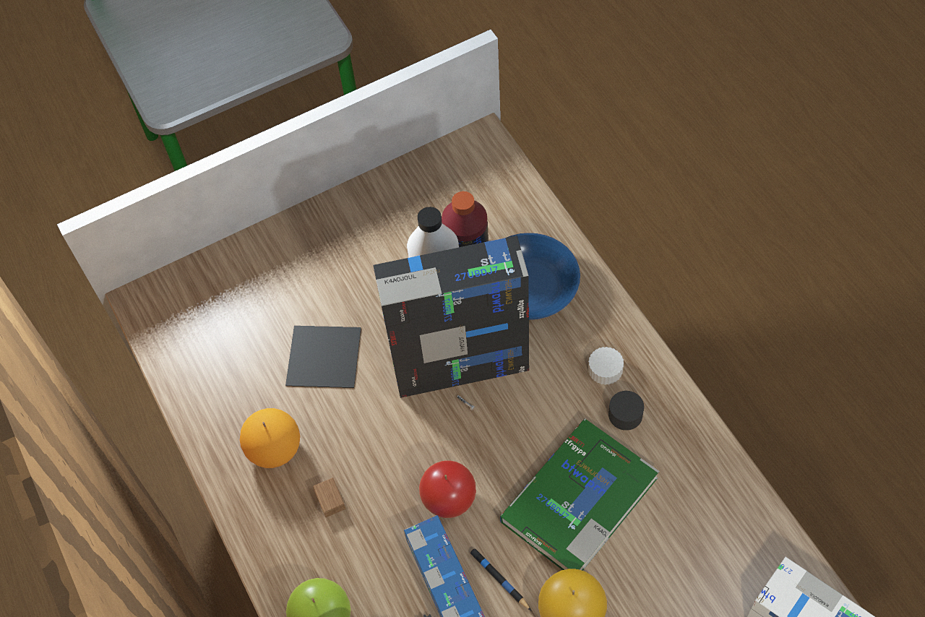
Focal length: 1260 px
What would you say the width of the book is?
0.12 m or so.
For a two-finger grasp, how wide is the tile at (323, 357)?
Roughly 0.09 m.
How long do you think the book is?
I'd guess 0.18 m.
